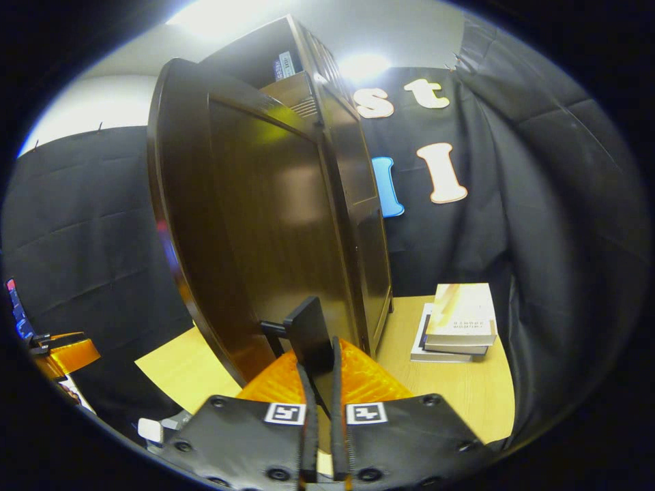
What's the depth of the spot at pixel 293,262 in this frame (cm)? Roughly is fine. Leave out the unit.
17
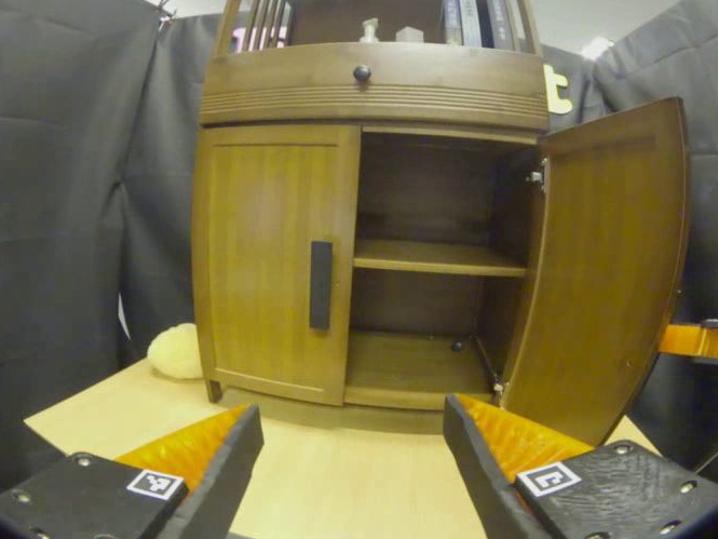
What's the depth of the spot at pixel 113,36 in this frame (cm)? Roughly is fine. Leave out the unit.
78
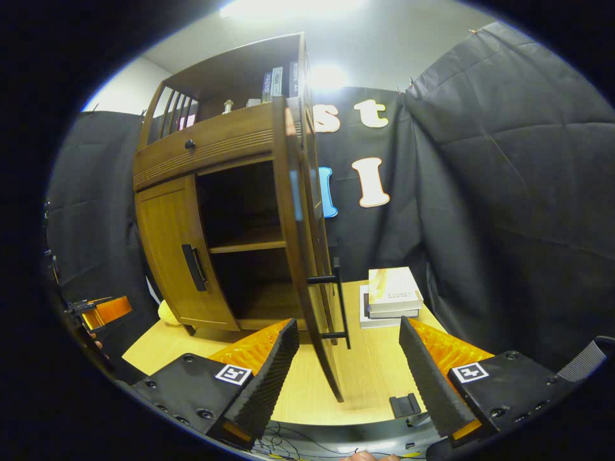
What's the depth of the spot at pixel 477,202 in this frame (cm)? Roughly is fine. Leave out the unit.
65
